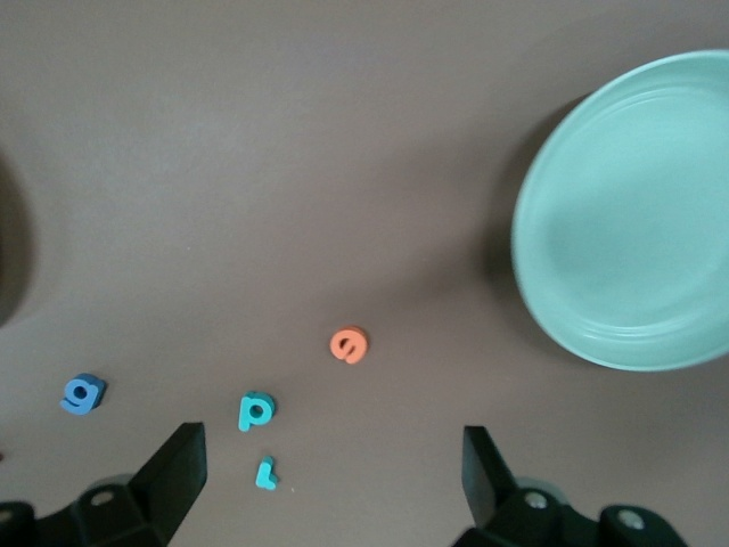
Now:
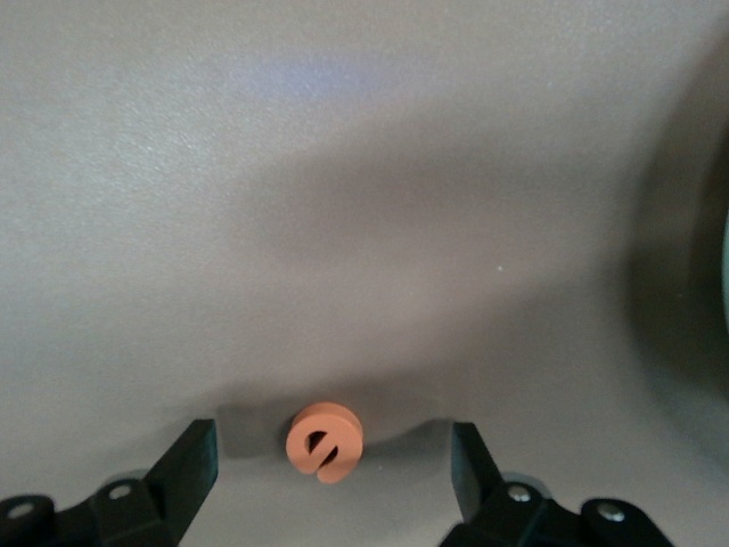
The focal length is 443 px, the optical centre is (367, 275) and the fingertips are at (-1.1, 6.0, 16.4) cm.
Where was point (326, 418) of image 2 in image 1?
[350, 333]
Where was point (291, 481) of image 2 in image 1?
[329, 359]
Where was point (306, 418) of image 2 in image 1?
[340, 332]
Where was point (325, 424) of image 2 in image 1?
[350, 335]
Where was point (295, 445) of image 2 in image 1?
[334, 343]
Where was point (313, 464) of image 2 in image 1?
[342, 354]
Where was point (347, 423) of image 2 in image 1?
[361, 336]
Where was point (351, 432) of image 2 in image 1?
[363, 340]
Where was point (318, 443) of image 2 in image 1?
[345, 344]
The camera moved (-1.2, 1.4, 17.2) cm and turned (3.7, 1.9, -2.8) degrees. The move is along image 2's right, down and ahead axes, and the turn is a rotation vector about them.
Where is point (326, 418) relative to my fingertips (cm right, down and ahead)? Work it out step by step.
Same point in image 1: (350, 333)
Lens distortion: small
Without the rotation = (350, 333) rotated by (-3.7, -1.9, 2.8) degrees = (331, 361)
Disparity in y = 361 - 418 = -57 px
Pixels from centre = 361 - 275 = 86 px
Depth = (focal length * move down - pixels from centre * move ahead) / disparity = (443 * 1.4 - 86 * 17.2) / (-57) = (620.2 - 1479.2) / (-57) = -859 / (-57) = 15.1 cm
Right of the camera = (x - centre x) * depth / focal length = (326 - 367) * 15.1 / 443 = -1.4 cm
Down from the camera = (y - centre y) * depth / focal length = (418 - 275) * 15.1 / 443 = 4.9 cm
From the fingertips = (right, down, depth) - fingertips = (-1.4, 4.9, 15.1) - (-1.1, 6.0, 16.4) = (-0.3, -1.1, -1.3) cm
If I closed now, would that point be between the fingertips? maybe
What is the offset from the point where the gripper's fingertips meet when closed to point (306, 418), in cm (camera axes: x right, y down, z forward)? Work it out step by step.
Same point in image 1: (340, 332)
Lens distortion: small
Without the rotation = (340, 332) rotated by (-3.7, -1.9, 2.8) degrees = (321, 360)
Disparity in y = 360 - 418 = -58 px
Pixels from centre = 360 - 275 = 85 px
Depth = (focal length * move down - pixels from centre * move ahead) / disparity = (443 * 1.4 - 85 * 17.2) / (-58) = (620.2 - 1462) / (-58) = -841.8 / (-58) = 14.5 cm
Right of the camera = (x - centre x) * depth / focal length = (306 - 367) * 14.5 / 443 = -2.0 cm
Down from the camera = (y - centre y) * depth / focal length = (418 - 275) * 14.5 / 443 = 4.7 cm
From the fingertips = (right, down, depth) - fingertips = (-2.0, 4.7, 14.5) - (-1.1, 6.0, 16.4) = (-0.9, -1.3, -1.9) cm
If I closed now, would that point be between the fingertips? maybe
